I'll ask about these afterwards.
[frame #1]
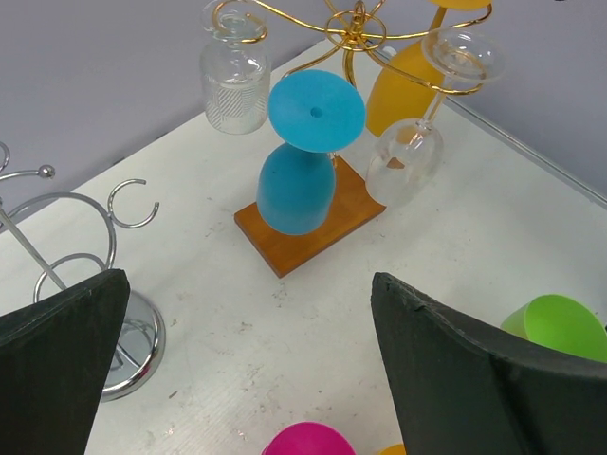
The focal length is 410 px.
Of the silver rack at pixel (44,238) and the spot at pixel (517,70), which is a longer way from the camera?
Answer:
That would be the spot at pixel (517,70).
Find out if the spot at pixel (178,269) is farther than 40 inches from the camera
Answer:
No.
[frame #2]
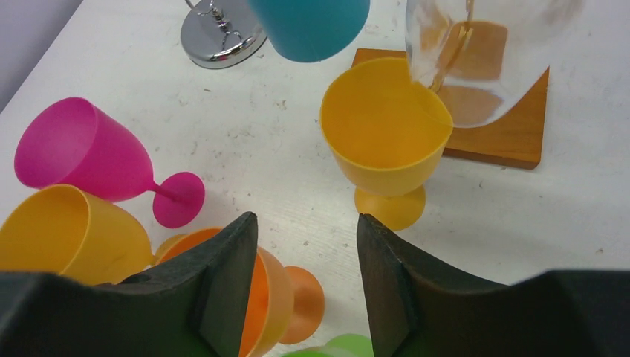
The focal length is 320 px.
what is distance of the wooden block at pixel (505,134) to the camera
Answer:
12.8 inches or so.
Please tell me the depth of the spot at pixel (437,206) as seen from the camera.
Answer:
13.1 inches from the camera.
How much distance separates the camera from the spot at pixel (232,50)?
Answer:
The depth is 18.4 inches.
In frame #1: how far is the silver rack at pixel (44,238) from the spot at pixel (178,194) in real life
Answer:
8.3 inches or so.
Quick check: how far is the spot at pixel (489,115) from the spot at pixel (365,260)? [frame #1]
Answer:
They're about 18.1 inches apart.
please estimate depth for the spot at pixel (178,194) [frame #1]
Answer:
Estimated at 25.3 inches.
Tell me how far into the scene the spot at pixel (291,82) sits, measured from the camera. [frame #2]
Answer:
Around 17.2 inches.
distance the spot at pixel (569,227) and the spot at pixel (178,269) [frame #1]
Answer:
About 25.0 inches.
